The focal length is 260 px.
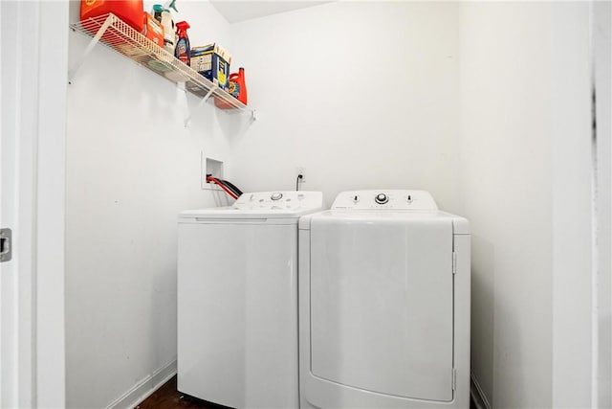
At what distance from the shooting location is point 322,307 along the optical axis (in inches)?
42.2

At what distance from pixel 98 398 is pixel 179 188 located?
1024 mm

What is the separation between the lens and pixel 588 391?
1.71ft

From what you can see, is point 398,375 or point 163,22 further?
point 163,22

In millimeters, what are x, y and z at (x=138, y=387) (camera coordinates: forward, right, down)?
(1277, -816, 888)

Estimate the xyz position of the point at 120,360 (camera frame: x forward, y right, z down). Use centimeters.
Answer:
(121, -85, 72)

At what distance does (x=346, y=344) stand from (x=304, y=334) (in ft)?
0.58

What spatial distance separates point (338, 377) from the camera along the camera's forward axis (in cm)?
105

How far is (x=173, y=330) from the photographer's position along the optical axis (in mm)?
1506

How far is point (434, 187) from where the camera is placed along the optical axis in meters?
1.70

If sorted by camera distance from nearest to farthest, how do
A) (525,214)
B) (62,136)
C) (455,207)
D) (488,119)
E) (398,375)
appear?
(62,136)
(525,214)
(398,375)
(488,119)
(455,207)

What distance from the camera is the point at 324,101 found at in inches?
74.4

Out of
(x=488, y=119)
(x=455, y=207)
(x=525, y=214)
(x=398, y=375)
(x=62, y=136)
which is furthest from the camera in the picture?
(x=455, y=207)

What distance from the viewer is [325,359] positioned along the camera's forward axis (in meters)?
1.07

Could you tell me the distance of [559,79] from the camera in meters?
0.56

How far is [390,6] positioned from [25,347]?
2.31 meters

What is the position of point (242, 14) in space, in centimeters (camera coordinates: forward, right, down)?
(202, -49, -145)

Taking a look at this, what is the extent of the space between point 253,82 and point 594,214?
206 cm

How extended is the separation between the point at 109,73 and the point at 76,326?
3.46 feet

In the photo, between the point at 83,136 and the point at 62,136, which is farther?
the point at 83,136

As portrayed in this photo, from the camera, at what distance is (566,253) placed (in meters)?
0.55

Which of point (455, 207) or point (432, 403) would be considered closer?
point (432, 403)

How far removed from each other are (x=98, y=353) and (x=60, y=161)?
1051 millimetres
